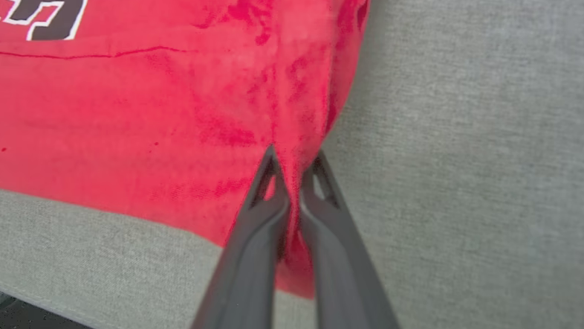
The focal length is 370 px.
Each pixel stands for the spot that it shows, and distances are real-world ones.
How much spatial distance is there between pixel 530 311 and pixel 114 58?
213mm

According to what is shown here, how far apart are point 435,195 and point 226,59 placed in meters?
0.106

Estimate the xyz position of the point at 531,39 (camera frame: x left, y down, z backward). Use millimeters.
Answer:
(-99, -52, -144)

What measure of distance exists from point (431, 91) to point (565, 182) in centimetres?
6.3

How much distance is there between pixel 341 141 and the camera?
160 mm

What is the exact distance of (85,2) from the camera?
0.177 metres

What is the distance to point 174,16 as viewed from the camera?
0.169 meters

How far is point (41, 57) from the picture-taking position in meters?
0.175

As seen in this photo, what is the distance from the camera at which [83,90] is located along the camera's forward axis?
0.559 feet

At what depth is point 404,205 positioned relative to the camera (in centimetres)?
15.7

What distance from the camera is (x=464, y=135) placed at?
15.0 cm

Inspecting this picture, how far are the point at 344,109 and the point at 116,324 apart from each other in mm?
160

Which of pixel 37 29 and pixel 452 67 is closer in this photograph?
pixel 452 67

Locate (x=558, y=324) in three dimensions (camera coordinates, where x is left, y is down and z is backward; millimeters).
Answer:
(-106, 64, -148)

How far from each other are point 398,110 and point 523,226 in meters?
0.068

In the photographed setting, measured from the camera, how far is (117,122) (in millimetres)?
172

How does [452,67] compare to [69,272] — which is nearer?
[452,67]

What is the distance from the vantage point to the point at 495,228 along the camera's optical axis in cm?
15.0

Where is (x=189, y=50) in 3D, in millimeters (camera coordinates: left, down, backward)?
(46, -52, -159)

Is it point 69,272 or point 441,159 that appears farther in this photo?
point 69,272

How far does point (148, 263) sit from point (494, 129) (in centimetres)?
17.1
